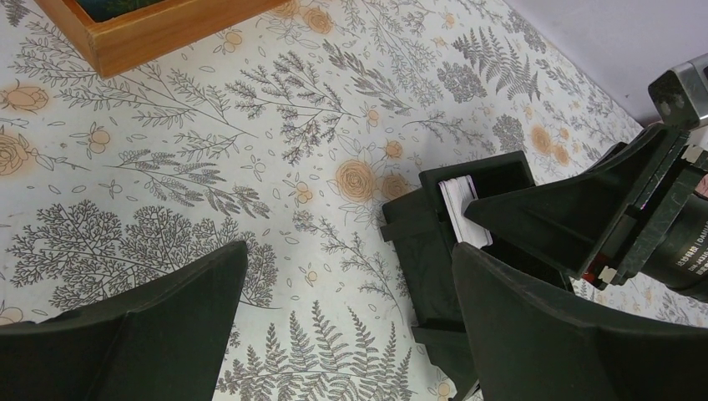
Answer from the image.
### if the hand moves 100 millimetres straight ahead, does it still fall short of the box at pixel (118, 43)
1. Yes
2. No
1

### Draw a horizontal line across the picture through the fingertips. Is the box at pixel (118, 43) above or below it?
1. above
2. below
1

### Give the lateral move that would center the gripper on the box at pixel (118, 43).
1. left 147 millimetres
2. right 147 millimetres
1

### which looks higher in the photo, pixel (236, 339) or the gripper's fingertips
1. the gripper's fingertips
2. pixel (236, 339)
1

